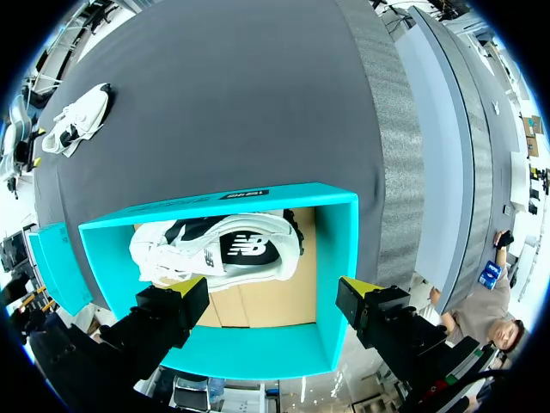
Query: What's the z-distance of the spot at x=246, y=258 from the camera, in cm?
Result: 24.6 centimetres
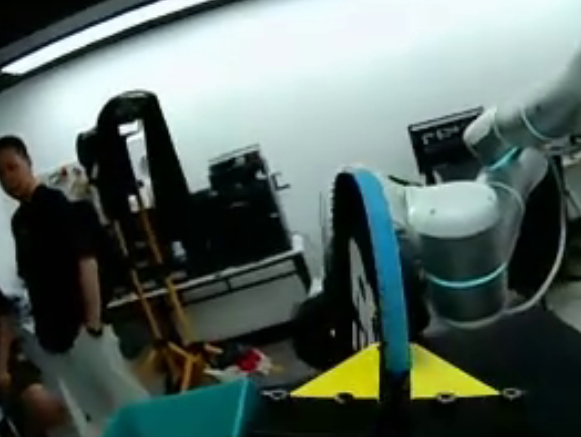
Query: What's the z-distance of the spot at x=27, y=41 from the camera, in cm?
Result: 276.0 centimetres
